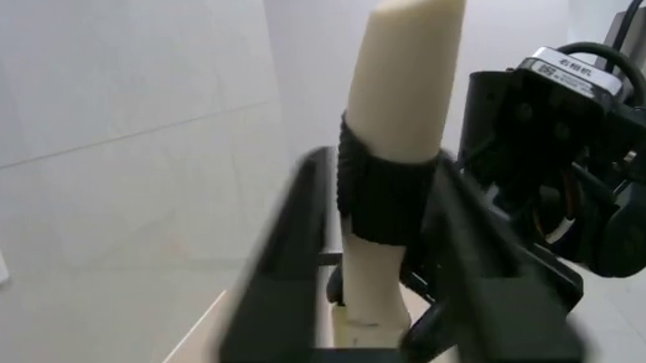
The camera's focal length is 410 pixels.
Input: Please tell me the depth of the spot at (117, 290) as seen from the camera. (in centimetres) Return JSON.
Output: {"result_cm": 54.9}
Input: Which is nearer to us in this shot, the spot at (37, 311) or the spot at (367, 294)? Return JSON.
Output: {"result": "spot at (367, 294)"}
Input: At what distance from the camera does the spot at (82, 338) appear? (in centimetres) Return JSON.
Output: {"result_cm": 49.7}
